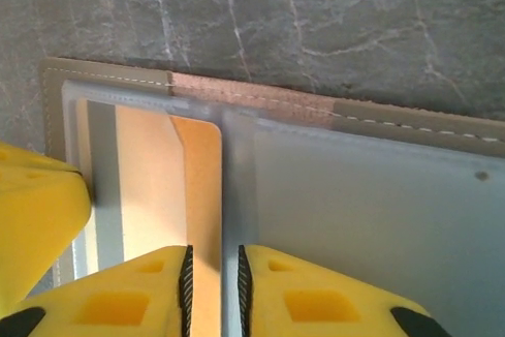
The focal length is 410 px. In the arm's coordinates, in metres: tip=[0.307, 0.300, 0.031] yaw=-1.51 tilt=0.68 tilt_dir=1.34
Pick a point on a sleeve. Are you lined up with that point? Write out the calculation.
Sleeve: at (151, 177)
Spot straight below the gripper: (236, 247)
Error right in the picture ≈ -0.030 m
Error up in the picture ≈ 0.010 m
Picture right, in the arm's axes = (cos(yaw), sin(yaw)) = (cos(-1.51), sin(-1.51)) = (0.061, -0.998)
Picture up, in the arm's axes = (-sin(yaw), cos(yaw)) = (0.998, 0.061)
Move = error right × picture right + error up × picture up = -0.030 × (0.061, -0.998) + 0.010 × (0.998, 0.061) = (0.008, 0.031) m
New position = tip + move = (0.307, 0.300) + (0.008, 0.031) = (0.315, 0.331) m
Length of the move = √(0.008² + 0.031²) = 0.032 m
Lined up (within 0.02 m)? 0.032 ≥ 0.02, so no
